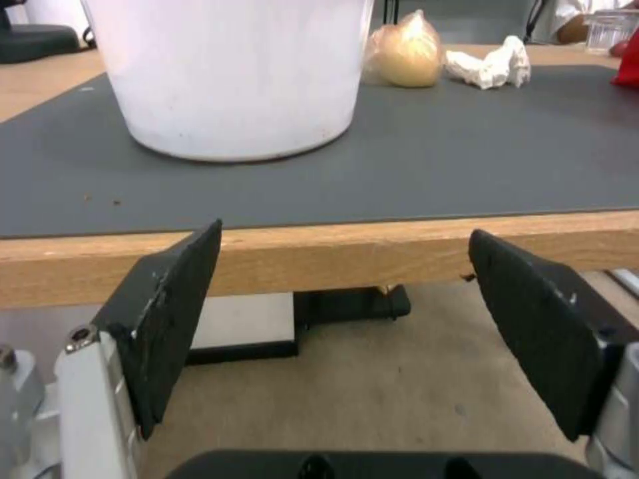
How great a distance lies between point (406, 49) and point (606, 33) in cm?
65.0

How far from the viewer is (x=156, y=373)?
0.083m

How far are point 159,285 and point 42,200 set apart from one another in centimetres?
15.0

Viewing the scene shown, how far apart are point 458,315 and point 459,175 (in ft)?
3.842

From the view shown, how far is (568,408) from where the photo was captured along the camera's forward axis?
3.19 inches

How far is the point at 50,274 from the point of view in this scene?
0.157 m

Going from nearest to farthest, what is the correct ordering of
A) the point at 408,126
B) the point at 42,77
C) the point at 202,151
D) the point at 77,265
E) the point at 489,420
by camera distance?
the point at 77,265
the point at 202,151
the point at 408,126
the point at 42,77
the point at 489,420

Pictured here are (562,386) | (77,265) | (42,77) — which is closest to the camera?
(562,386)

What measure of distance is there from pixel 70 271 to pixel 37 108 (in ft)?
0.759

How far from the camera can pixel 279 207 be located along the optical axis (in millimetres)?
182

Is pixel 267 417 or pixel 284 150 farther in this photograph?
pixel 267 417

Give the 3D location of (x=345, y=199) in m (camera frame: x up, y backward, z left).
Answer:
(0.018, -0.190, -0.016)

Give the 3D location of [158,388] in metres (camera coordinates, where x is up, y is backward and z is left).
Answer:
(-0.029, -0.084, 0.041)

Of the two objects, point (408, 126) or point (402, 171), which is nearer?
point (402, 171)

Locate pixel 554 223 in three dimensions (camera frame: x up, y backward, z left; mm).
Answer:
(7, -179, -133)

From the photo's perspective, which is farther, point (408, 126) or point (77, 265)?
point (408, 126)

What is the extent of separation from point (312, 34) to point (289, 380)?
951mm

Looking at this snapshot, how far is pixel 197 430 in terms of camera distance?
3.062ft

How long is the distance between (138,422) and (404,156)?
207 millimetres

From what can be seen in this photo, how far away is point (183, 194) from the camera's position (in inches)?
7.46

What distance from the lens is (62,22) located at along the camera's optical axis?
2.214ft

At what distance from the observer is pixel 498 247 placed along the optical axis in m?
0.108

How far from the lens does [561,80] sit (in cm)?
45.0
